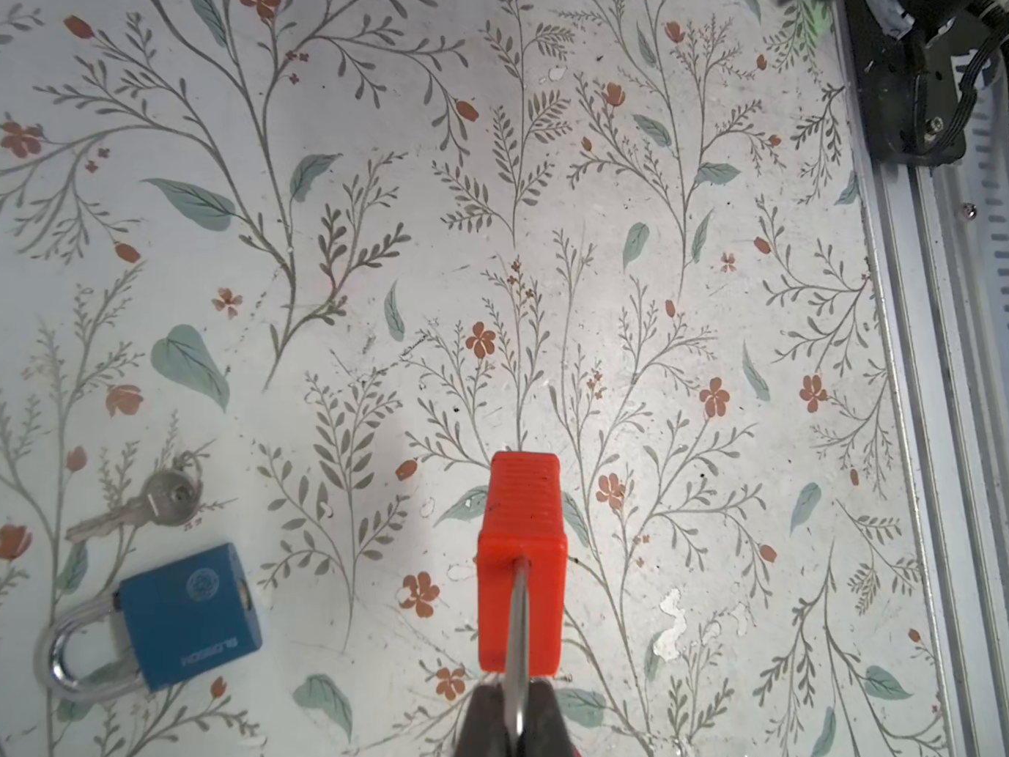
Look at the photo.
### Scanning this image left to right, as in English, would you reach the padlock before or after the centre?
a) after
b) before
b) before

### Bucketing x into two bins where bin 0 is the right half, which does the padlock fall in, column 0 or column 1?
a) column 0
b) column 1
b) column 1

